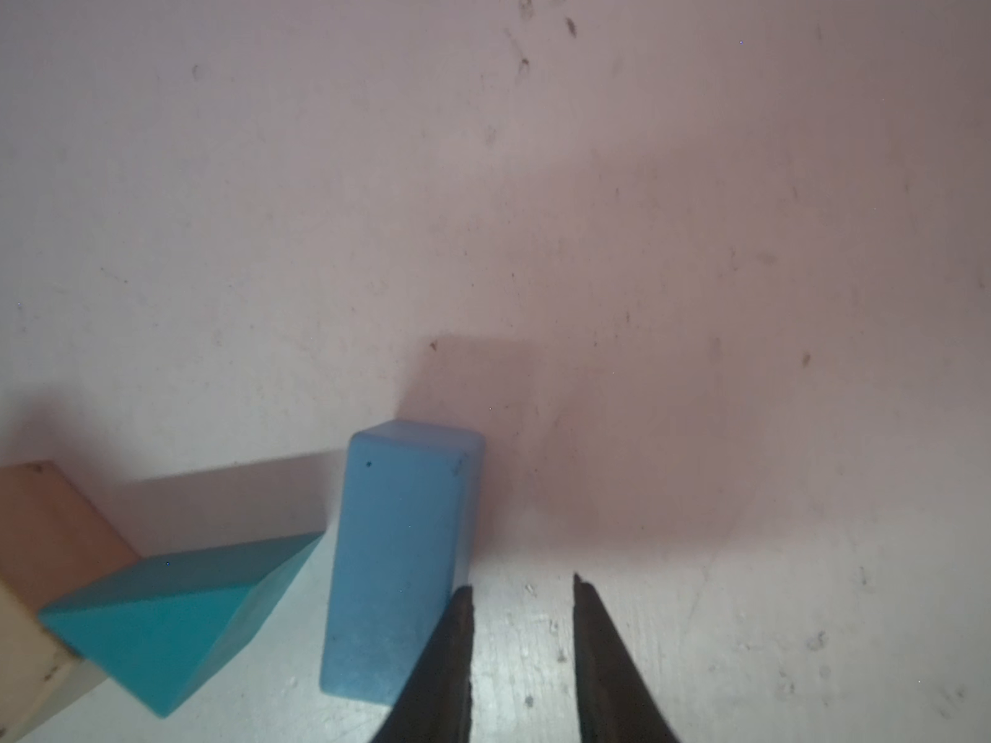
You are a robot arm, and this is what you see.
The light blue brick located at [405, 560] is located 3.1 centimeters from the end effector's fingertips.
